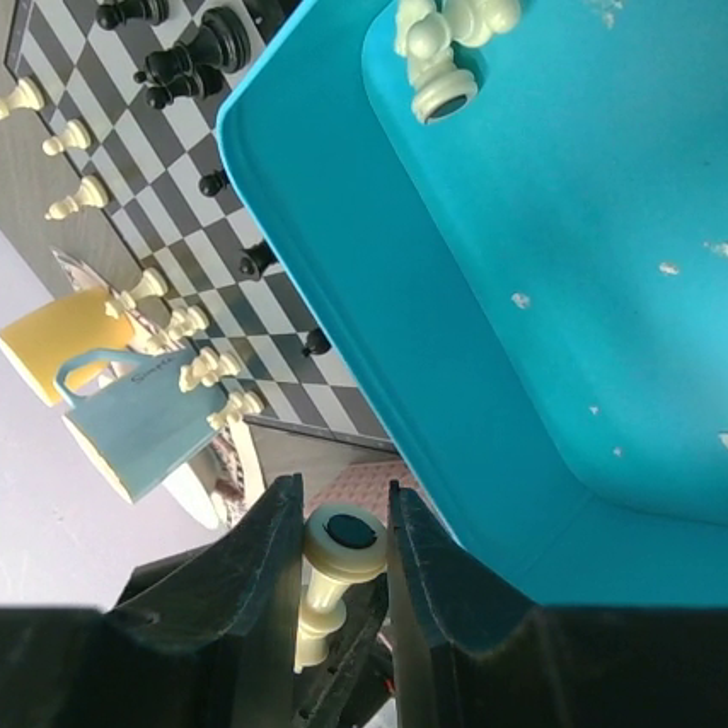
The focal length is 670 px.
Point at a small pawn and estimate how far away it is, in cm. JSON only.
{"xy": [74, 137], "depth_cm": 36.7}
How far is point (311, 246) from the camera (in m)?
0.20
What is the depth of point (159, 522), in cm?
95.7
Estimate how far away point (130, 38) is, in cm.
26.7
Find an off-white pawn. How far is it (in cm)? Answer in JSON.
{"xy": [28, 98], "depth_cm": 38.5}
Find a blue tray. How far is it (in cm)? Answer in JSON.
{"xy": [612, 271], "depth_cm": 18.2}
